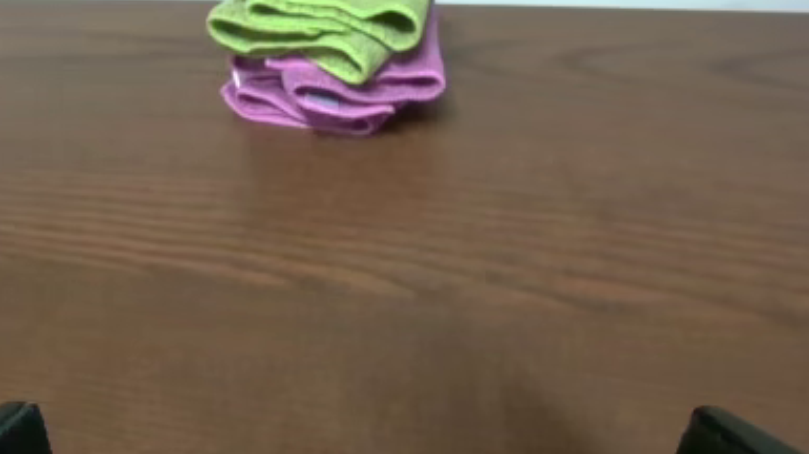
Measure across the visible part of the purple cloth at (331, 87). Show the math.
Real span ≈ 13.7 cm
Opposite edges: (236, 111), (443, 61)
Span in pixels = √((443 − 236)² + (111 − 61)²) = 213 px
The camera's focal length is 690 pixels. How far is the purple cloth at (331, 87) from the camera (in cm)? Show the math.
Depth = focal length × real span ÷ span in pixels = 690 × 13.7 ÷ 213 = 44.4 cm
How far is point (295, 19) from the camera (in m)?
0.391
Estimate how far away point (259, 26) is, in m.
0.388
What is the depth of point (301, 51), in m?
0.399
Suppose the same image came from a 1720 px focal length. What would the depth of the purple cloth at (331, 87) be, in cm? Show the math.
Depth = focal length × real span ÷ span in pixels = 1720 × 13.7 ÷ 213 = 110.6 cm
